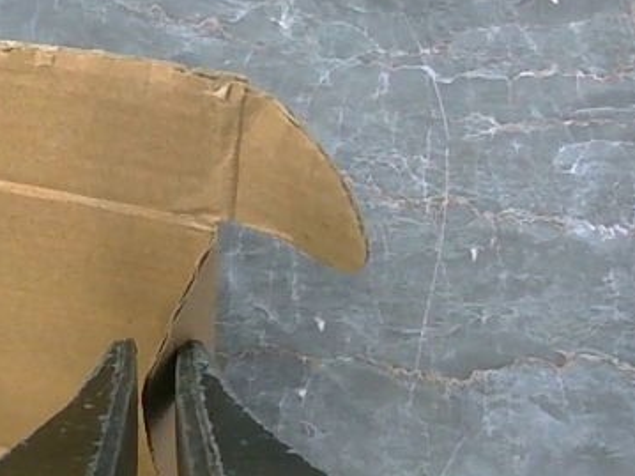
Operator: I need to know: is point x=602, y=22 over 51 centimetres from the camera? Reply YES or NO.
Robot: NO
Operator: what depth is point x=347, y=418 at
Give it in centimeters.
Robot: In camera coordinates, point x=347, y=418 has a depth of 24.7 centimetres.
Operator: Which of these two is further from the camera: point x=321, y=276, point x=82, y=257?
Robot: Between point x=321, y=276 and point x=82, y=257, the greater distance from the camera belongs to point x=321, y=276.
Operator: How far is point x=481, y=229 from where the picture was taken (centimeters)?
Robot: The depth of point x=481, y=229 is 27.6 centimetres.
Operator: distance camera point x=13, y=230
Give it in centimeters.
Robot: Seen from the camera, point x=13, y=230 lies at a depth of 14.2 centimetres.
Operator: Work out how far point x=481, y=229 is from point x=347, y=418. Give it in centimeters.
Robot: Straight-line distance, point x=481, y=229 to point x=347, y=418: 8.1 centimetres.
